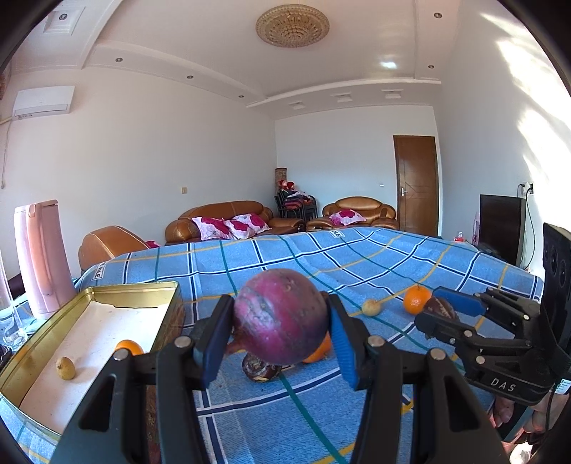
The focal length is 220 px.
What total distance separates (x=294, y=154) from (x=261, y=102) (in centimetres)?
136.6

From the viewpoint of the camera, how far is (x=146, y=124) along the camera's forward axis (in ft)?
6.83

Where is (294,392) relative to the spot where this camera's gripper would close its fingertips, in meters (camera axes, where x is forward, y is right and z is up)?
(0.034, 0.014, -0.099)

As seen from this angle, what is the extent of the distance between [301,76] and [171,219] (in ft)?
9.79

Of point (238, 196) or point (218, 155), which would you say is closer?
point (218, 155)

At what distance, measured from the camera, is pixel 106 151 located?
5.612ft

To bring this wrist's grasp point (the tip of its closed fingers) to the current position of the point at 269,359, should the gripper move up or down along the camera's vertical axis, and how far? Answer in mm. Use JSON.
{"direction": "down", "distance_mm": 20}

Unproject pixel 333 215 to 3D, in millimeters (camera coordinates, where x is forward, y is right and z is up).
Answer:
(3551, 912, 474)

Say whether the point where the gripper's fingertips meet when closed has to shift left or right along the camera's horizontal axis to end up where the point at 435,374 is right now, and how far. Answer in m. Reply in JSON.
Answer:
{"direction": "right", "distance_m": 0.055}

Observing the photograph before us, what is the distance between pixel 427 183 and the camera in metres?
3.40

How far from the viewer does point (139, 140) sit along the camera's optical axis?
2.04 m

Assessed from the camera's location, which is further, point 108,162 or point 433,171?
point 433,171

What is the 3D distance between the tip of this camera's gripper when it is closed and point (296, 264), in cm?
35.2

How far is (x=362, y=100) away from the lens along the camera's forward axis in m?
3.34

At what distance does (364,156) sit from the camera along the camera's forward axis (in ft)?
12.58

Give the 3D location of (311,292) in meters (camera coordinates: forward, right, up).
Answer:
(0.103, 0.015, -0.023)

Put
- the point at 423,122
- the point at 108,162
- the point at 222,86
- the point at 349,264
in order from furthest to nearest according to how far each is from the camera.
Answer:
the point at 423,122 > the point at 222,86 > the point at 108,162 > the point at 349,264

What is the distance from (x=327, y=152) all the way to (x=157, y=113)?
3.26 m

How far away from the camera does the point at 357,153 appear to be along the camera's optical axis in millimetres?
3875

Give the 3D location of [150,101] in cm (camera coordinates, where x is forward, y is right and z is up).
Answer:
(203.4, -168.7, 186.3)

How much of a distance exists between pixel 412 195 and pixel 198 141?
3.91 metres

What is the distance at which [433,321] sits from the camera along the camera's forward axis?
0.415 feet

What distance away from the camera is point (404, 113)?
3246 mm

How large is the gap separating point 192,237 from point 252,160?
2226 millimetres

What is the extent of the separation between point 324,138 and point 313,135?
0.785 feet

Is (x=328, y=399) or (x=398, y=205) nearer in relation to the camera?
(x=328, y=399)

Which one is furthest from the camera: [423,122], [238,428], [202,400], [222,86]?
[423,122]
